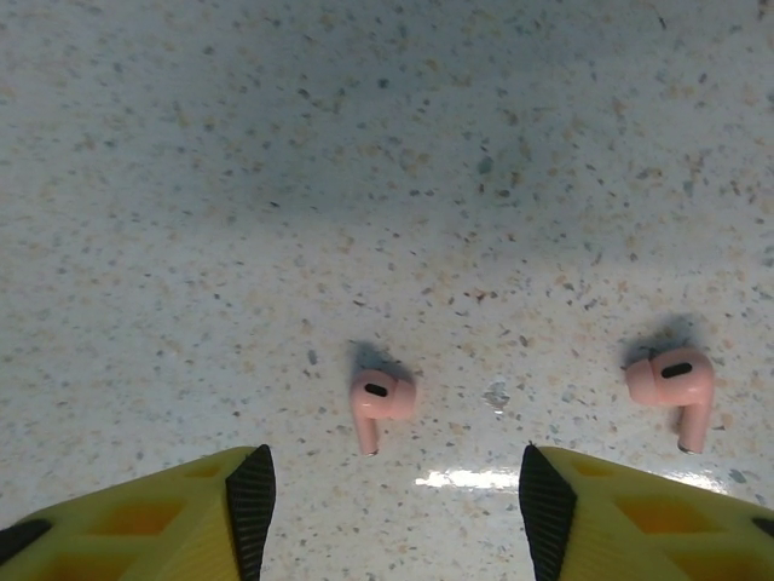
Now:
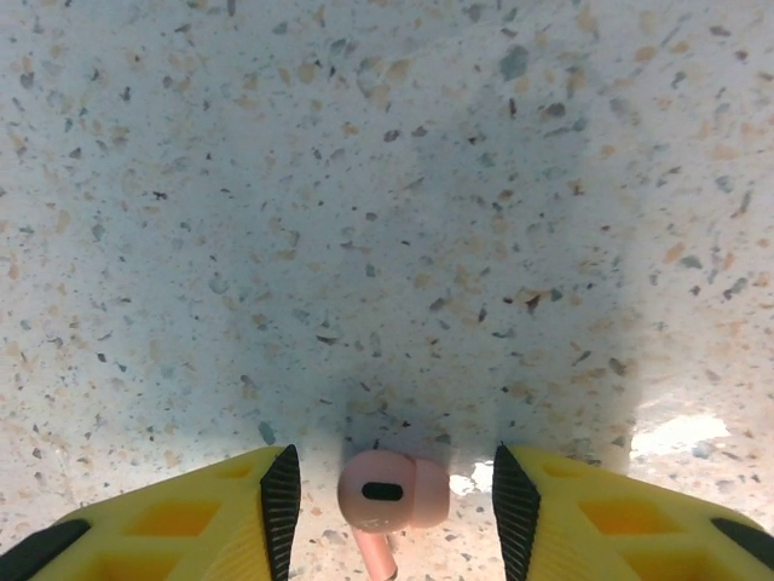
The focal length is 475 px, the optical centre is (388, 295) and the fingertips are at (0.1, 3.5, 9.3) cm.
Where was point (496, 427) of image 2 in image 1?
[451, 369]
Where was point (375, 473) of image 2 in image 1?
[372, 380]
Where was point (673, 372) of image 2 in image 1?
[554, 348]
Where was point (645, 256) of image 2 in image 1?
[544, 279]
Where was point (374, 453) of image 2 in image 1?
[376, 372]
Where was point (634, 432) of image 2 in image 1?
[530, 382]
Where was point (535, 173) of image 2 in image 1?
[489, 225]
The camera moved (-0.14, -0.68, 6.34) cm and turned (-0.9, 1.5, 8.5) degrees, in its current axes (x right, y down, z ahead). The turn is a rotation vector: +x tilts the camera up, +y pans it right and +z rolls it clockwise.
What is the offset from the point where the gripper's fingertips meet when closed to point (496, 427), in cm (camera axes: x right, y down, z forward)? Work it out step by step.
In image 1: (451, 369)
Lens distortion: small
With the camera's turn undone = (451, 369) rotated by (0.9, -1.5, -8.5) degrees = (448, 352)
Parallax in y = 352 − 427 = -75 px
Pixels from centre = 352 − 295 = 57 px
Depth = (focal length × move down − pixels from centre × move ahead) ÷ parallax = (475 × (-0.68) − 57 × 6.34) ÷ (-75) = (-323 − 361.38) ÷ (-75) = -684.38 ÷ (-75) = 9.1 cm
Right of the camera = (x − centre x) × depth ÷ focal length = (496 − 388) × 9.1 ÷ 475 = 2.1 cm
Down from the camera = (y − centre y) × depth ÷ focal length = (427 − 295) × 9.1 ÷ 475 = 2.5 cm
Offset = (right, down, depth) − fingertips = (2.1, 2.5, 9.1) − (0.1, 3.5, 9.3) = (2.0, -1.0, -0.2) cm
Is that point where the fingertips would close? yes
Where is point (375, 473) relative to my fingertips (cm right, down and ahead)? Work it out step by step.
In image 1: (372, 380)
Lens distortion: small
With the camera's turn undone = (372, 380) rotated by (0.9, -1.5, -8.5) degrees = (372, 375)
Parallax in y = 375 − 473 = -98 px
Pixels from centre = 375 − 295 = 80 px
Depth = (focal length × move down − pixels from centre × move ahead) ÷ parallax = (475 × (-0.68) − 80 × 6.34) ÷ (-98) = (-323 − 507.2) ÷ (-98) = -830.2 ÷ (-98) = 8.5 cm
Right of the camera = (x − centre x) × depth ÷ focal length = (375 − 388) × 8.5 ÷ 475 = -0.2 cm
Down from the camera = (y − centre y) × depth ÷ focal length = (473 − 295) × 8.5 ÷ 475 = 3.2 cm
Offset = (right, down, depth) − fingertips = (-0.2, 3.2, 8.5) − (0.1, 3.5, 9.3) = (-0.3, -0.3, -0.8) cm
Is that point where the fingertips would close? yes
